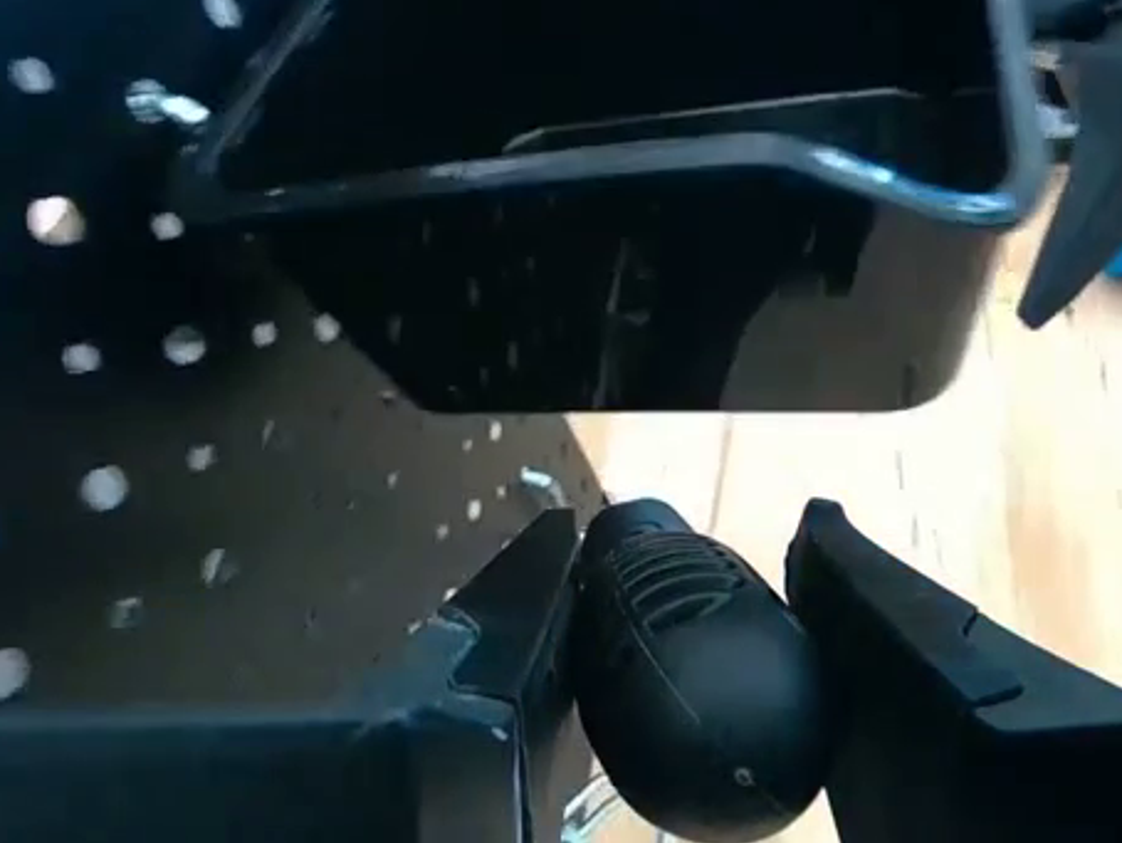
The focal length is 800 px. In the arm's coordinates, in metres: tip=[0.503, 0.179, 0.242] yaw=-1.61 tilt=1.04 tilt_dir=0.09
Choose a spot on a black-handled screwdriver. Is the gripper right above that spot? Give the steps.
Black-handled screwdriver: at (680, 661)
Going straight down, the gripper lands: below the image
Error right in the image ~ 0.000 m
Error up in the image ~ -0.023 m, after correcting for the viewing angle (in raw pixels, the point is above the landing spot)
Image right, in the arm's axes = (cos(yaw), sin(yaw)) = (cos(-1.61), sin(-1.61)) = (-0.039, -0.999)
Image up, in the arm's axes = (-sin(yaw), cos(yaw)) = (0.999, -0.039)
Move = error right * image right + error up * image up = 0.000 * (-0.039, -0.999) + (-0.023) * (0.999, -0.039) = (-0.023, 0.001) m
New position = tip + move = (0.503, 0.179) + (-0.023, 0.001) = (0.480, 0.180) m
Length of the move = sqrt((-0.023)**2 + 0.001**2) = 0.023 m
Lined up (within 0.02 m)? 0.023 >= 0.02, so no
